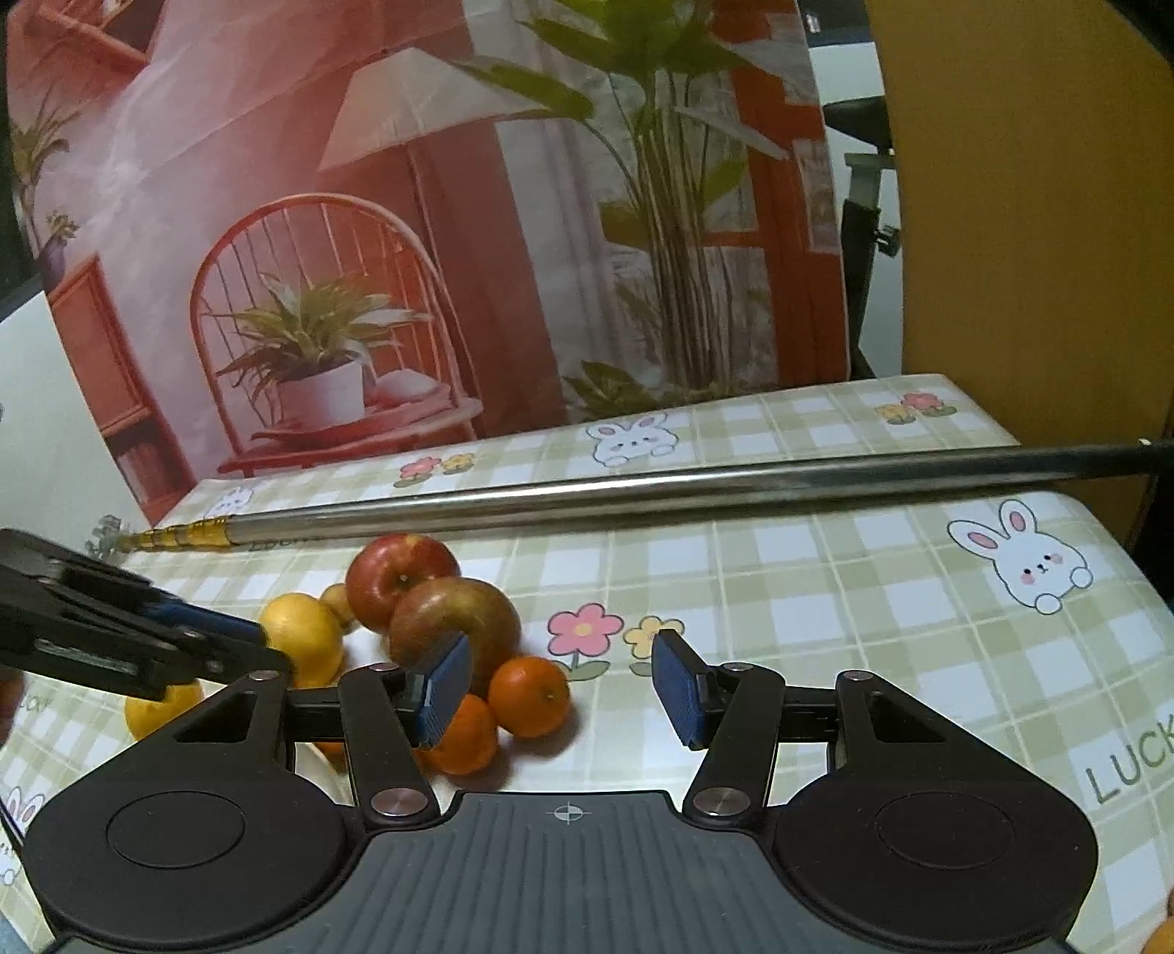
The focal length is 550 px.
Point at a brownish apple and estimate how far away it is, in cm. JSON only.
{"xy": [438, 607], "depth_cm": 24.8}
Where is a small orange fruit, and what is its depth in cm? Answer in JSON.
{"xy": [527, 687], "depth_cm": 23.0}
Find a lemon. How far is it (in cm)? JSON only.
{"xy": [299, 627], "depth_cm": 27.0}
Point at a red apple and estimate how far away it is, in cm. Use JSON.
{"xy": [397, 561], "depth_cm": 29.4}
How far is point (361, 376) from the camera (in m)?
0.696
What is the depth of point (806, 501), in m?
0.336
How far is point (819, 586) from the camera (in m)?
0.275
